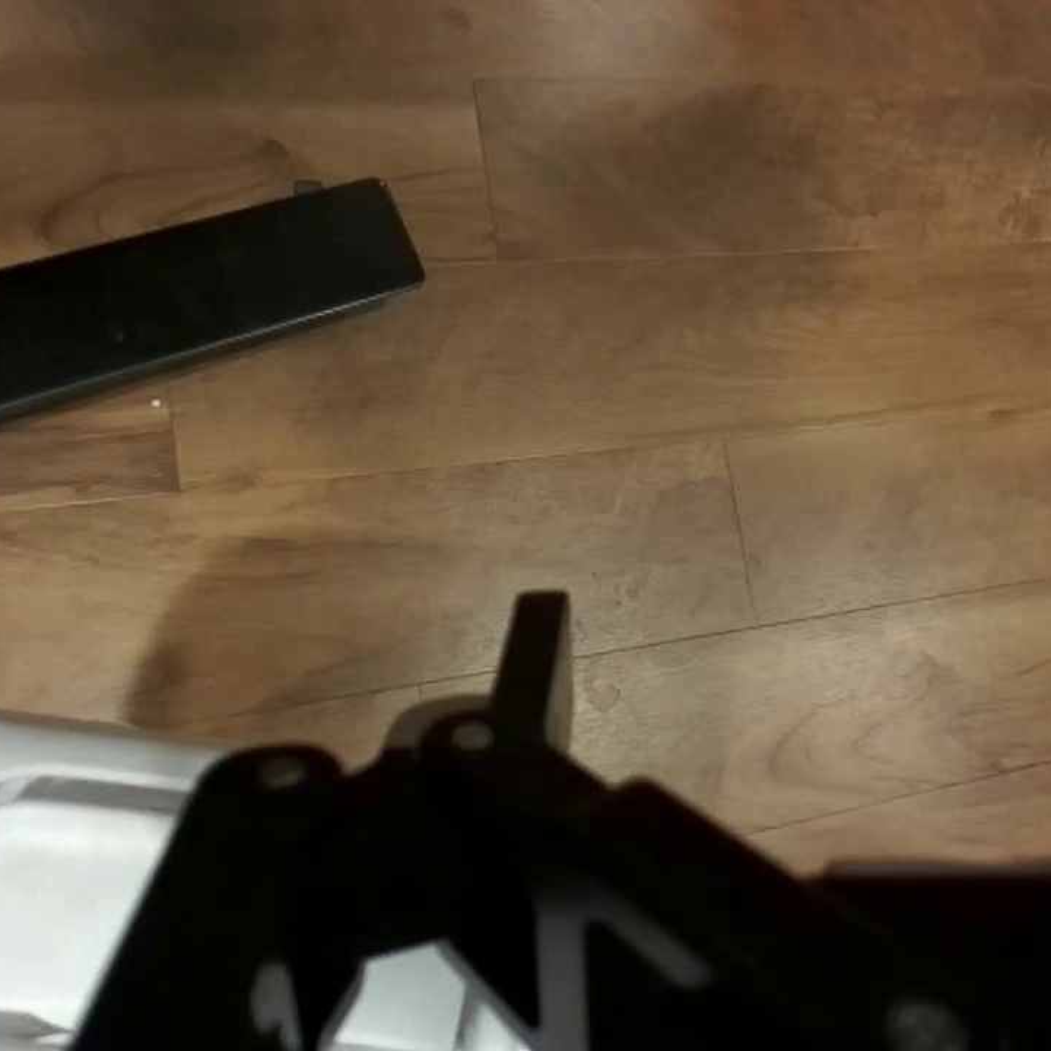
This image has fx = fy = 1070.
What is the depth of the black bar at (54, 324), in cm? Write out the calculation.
True size: about 8.4 cm
Endpoints: (35, 261), (77, 397)
Size in pixels = sqrt((77 - 35)^2 + (397 - 261)^2) = 142 px
Distance from the camera = focal length * true size / size in pixels = 1070 * 8.4 / 142 = 63.3 cm
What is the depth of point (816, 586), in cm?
84.7
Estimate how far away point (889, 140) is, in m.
0.937
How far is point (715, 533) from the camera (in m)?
0.828
